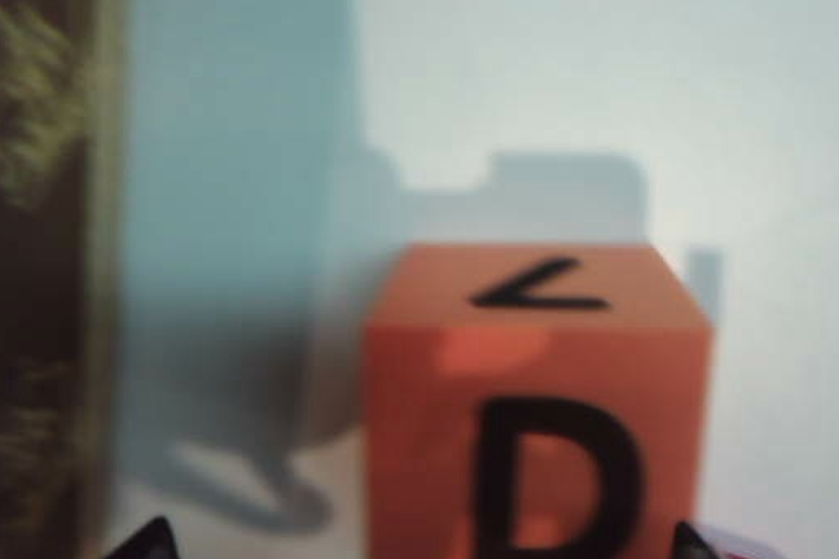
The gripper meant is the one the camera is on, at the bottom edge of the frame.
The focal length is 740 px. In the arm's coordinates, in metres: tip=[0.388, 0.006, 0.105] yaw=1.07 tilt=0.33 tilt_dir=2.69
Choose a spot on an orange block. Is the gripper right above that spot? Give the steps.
Orange block: pixel (537, 431)
Spot straight below the gripper: (432, 485)
Error right in the image ≈ 0.014 m
Error up in the image ≈ 0.009 m
Image right, in the arm's axes = (cos(yaw), sin(yaw)) = (cos(1.07), sin(1.07)) = (0.480, 0.877)
Image up, in the arm's axes = (-sin(yaw), cos(yaw)) = (-0.877, 0.480)
Move = error right × image right + error up × image up = 0.014 × (0.480, 0.877) + 0.009 × (-0.877, 0.480) = (-0.001, 0.017) m
New position = tip + move = (0.388, 0.006) + (-0.001, 0.017) = (0.387, 0.023) m
Length of the move = √((-0.001)² + 0.017²) = 0.017 m
Lined up (within 0.02 m)? 0.017 < 0.02, so yes
